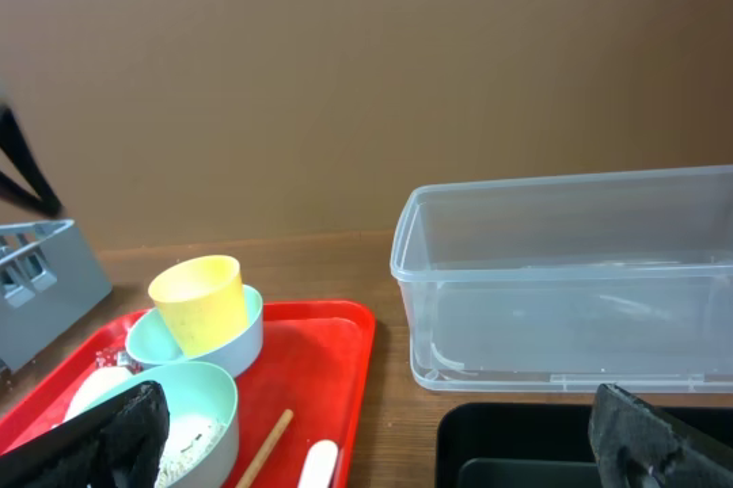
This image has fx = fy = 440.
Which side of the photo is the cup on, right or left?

left

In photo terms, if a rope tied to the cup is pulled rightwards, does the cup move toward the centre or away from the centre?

toward the centre

